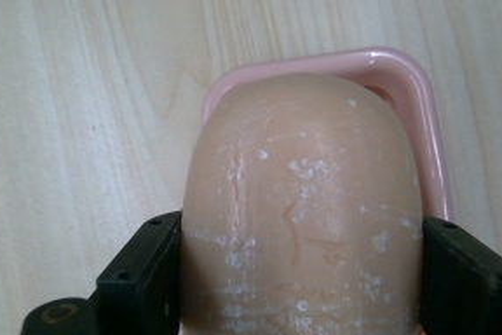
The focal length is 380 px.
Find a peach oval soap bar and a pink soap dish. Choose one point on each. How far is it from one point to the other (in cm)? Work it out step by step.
Peach oval soap bar: at (302, 250), depth: about 6.9 cm
Pink soap dish: at (380, 68), depth: about 13.7 cm
Gap across the image: about 6.9 cm
Depth gap = 13.7 - 6.9 = 6.8 cm
Distance = sqrt(gap across the image^2 + depth gap^2) = sqrt(6.9^2 + 6.8^2) = 9.7 cm
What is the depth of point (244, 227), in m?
0.07
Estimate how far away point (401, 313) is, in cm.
7.5
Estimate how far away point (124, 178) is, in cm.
17.1
